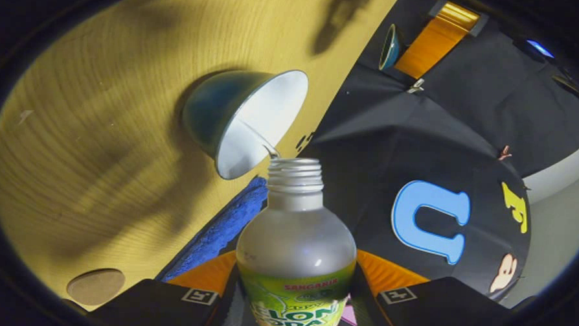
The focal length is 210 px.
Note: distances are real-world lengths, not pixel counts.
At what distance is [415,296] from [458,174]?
0.61m

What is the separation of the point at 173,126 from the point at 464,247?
0.72 metres

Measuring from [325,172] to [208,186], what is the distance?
1.305ft

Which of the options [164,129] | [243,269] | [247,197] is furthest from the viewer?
[247,197]

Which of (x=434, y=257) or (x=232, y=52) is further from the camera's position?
(x=434, y=257)

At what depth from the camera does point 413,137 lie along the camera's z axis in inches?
21.04

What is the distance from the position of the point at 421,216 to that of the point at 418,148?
225mm

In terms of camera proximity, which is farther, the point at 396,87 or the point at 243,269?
the point at 396,87

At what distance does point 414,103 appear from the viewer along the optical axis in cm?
56.3

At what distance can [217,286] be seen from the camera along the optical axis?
8.5 centimetres

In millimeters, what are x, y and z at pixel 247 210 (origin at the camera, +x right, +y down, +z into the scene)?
(-76, 97, 360)

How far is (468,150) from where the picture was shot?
1.544ft

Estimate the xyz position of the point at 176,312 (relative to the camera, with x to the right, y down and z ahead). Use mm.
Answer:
(-48, 69, 54)

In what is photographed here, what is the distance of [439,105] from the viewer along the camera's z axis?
0.53 m

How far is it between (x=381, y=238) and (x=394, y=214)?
8.1cm

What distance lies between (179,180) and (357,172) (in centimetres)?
47.8

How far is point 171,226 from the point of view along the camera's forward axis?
21.3 centimetres

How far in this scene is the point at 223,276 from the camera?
0.315 ft

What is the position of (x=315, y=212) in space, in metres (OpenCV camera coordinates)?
(0.013, 0.028, 0.101)

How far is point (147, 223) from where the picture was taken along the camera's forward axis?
0.542 ft

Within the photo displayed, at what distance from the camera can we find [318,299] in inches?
3.38

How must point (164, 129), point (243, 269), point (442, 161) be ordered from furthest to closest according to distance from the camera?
point (442, 161), point (164, 129), point (243, 269)

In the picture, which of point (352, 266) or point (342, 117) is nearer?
point (352, 266)
